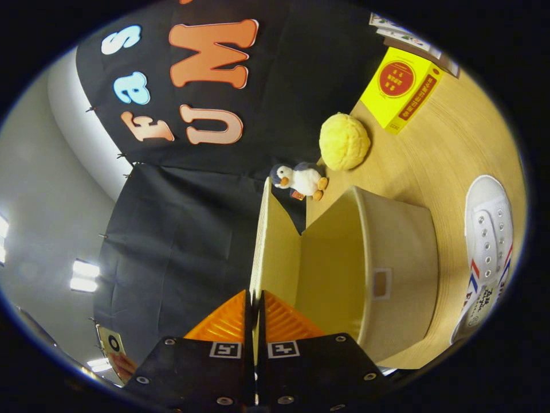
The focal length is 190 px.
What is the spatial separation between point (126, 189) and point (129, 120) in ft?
2.066

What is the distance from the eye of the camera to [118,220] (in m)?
0.977

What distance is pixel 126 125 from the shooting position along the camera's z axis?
75.1 centimetres

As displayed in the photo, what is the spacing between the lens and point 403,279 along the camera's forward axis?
14.6cm

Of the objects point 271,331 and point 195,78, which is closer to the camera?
point 271,331

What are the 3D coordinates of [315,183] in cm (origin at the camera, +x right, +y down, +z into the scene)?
(15.2, -9.6, 67.9)

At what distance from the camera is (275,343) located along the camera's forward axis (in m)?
0.065

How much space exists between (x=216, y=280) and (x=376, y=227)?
3.329 ft

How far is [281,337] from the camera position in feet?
0.247

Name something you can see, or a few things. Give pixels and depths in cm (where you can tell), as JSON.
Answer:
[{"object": "storage box", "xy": [385, 275], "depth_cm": 14.5}, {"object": "lid", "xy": [274, 252]}]

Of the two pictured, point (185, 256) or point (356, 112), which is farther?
point (185, 256)

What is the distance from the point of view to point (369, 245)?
0.516 ft

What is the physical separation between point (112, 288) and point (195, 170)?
1140 mm

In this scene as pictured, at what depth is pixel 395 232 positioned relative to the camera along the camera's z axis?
0.174 metres

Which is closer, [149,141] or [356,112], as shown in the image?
[356,112]

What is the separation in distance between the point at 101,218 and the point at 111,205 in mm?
336

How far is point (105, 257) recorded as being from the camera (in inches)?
33.30

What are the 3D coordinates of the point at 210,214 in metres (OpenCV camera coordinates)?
(-0.402, 0.054, 1.126)
